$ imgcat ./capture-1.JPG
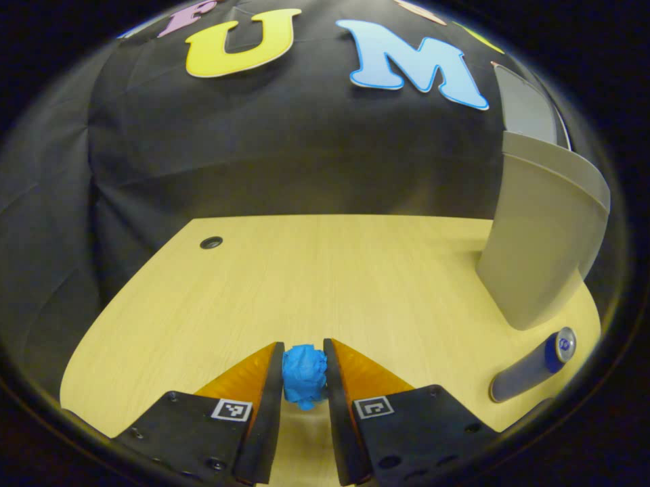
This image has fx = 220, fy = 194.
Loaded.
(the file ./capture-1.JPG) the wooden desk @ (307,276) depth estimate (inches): 16.0
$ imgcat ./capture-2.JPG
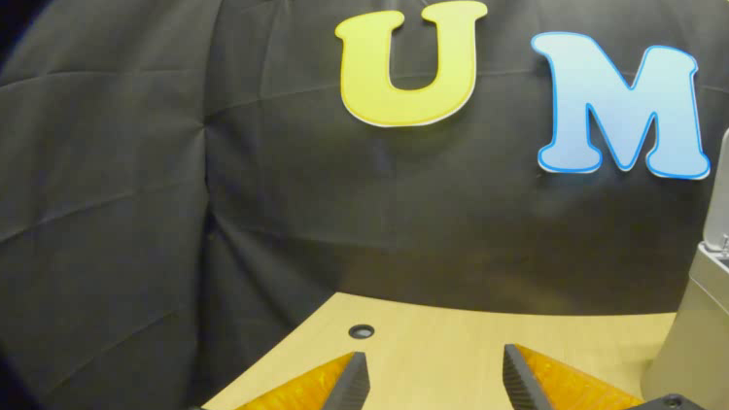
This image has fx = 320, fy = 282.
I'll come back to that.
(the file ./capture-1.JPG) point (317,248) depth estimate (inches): 19.2
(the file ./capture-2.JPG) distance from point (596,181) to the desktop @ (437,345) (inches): 20.6
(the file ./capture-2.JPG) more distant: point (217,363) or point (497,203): point (217,363)
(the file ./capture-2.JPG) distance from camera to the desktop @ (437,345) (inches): 22.8
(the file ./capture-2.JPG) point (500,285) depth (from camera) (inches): 25.1
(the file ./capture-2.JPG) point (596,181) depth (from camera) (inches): 20.1
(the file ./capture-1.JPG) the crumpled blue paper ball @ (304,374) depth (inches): 4.0
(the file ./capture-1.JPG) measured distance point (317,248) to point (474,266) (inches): 15.3
